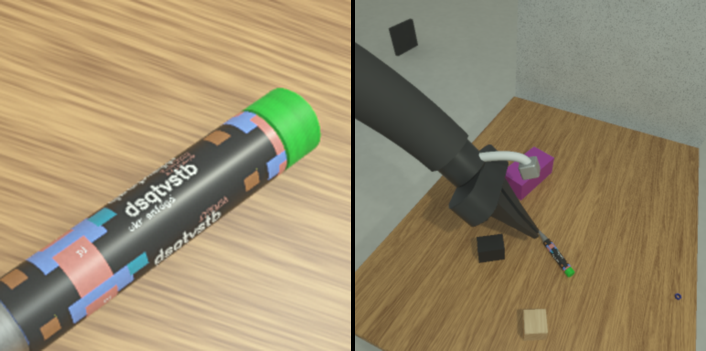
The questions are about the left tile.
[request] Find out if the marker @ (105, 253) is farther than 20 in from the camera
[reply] no
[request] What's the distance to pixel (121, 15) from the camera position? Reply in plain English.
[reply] Around 8.2 in.
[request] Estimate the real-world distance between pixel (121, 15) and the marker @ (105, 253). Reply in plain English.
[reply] About 2.6 in, straight-line.
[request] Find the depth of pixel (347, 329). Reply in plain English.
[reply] Close to 7.5 in.
